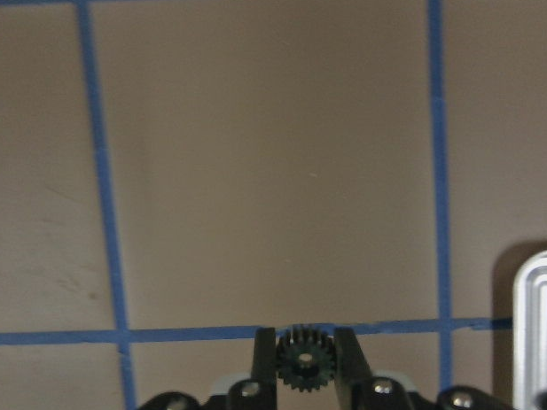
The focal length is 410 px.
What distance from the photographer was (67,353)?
1.017 ft

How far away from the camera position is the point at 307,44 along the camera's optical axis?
282 millimetres

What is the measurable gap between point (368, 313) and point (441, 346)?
6.1cm

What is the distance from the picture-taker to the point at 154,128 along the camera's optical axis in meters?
0.29

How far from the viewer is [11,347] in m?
0.31

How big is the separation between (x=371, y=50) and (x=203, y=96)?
120mm

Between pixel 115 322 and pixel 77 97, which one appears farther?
pixel 115 322

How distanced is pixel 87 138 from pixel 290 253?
6.51 inches

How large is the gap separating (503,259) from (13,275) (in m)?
0.36

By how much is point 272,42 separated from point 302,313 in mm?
195

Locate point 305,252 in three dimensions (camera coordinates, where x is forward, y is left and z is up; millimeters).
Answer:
(300, -23, -35)

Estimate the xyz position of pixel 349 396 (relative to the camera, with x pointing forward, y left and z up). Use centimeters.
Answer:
(10.9, -2.0, -5.1)

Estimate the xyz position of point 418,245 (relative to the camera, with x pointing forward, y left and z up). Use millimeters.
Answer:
(299, -105, -30)

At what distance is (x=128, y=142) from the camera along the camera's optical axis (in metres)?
0.29

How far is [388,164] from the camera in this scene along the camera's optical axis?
292 mm

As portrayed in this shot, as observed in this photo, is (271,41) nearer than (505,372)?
Yes

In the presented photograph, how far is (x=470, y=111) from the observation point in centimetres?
28.7

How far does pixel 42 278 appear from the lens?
303 millimetres

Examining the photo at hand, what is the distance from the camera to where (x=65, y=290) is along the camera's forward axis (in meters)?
0.30

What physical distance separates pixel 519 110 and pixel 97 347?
13.81 inches

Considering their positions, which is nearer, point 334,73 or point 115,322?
point 334,73
